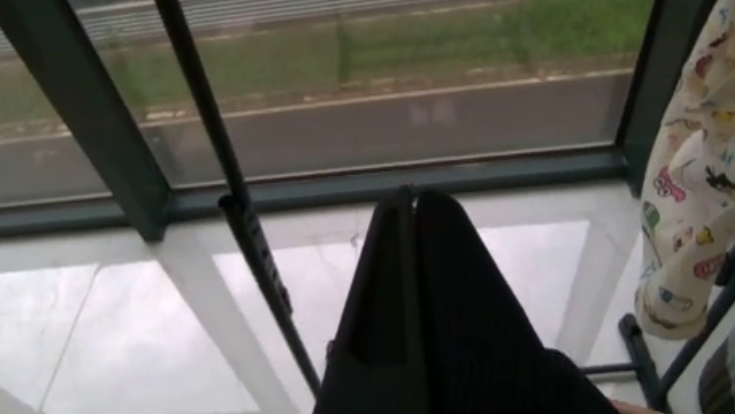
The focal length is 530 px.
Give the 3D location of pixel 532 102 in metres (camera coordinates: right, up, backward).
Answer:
(0.435, 0.275, -1.397)

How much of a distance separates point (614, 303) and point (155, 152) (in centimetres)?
128.2

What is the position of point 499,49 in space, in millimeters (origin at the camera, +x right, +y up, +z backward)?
(323, 384, -1292)

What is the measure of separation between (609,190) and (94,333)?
56.16 inches

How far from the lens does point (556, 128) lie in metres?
1.450

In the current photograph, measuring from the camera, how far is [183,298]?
140.4 cm

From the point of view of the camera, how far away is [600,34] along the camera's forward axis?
4.154 feet

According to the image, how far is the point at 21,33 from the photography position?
1.068 metres

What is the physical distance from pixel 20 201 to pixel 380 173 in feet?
3.754

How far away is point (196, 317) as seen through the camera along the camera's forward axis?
1358 mm

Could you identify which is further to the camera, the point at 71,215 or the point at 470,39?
the point at 71,215

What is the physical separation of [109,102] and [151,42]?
0.624 feet

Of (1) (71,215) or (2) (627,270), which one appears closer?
(2) (627,270)

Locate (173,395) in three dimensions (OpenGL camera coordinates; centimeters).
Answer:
(-45.4, -44.2, -122.2)

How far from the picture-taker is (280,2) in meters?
1.215

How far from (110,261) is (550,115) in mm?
1312

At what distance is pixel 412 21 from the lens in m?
1.245

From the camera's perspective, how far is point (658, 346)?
1.129 metres

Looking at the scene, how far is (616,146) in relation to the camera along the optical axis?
146.3 cm

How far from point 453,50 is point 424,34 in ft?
0.280

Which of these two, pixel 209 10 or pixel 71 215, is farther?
pixel 71 215
